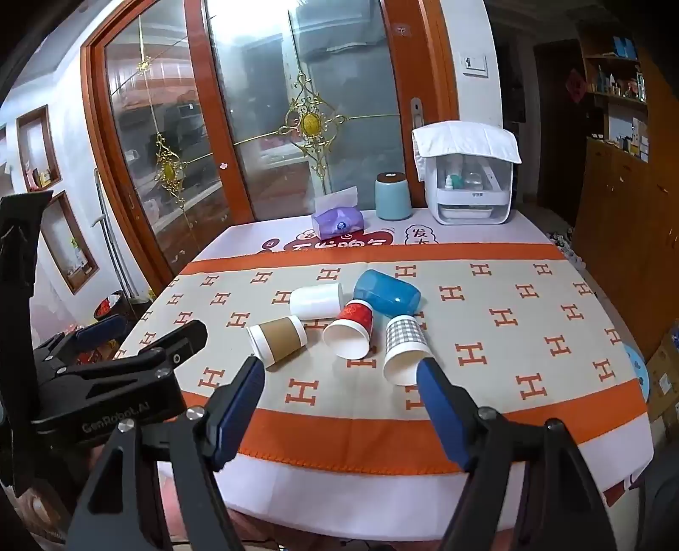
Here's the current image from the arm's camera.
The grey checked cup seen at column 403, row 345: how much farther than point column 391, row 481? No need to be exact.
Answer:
8 cm.
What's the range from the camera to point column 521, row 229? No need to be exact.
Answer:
63 cm.
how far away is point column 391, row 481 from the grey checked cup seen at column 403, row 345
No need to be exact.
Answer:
17 cm.
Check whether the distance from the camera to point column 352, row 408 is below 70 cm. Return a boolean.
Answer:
True
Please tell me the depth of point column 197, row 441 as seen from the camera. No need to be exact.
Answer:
7 cm.
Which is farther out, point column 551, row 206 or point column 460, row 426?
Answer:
Point column 551, row 206.
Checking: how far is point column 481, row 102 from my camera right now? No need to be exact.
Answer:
57 cm.
